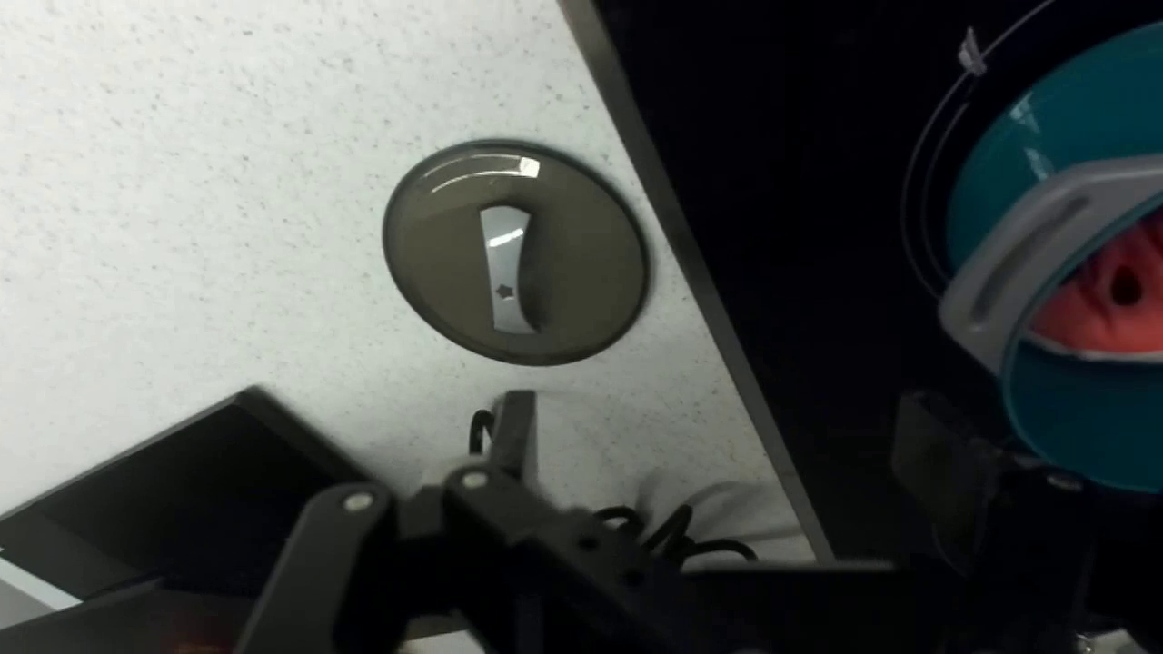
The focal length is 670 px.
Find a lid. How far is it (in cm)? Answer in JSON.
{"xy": [582, 272], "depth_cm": 27.1}
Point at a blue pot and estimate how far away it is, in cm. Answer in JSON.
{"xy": [1044, 126], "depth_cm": 18.4}
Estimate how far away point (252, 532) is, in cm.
44.0
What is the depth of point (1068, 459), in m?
0.189
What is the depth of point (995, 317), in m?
0.163
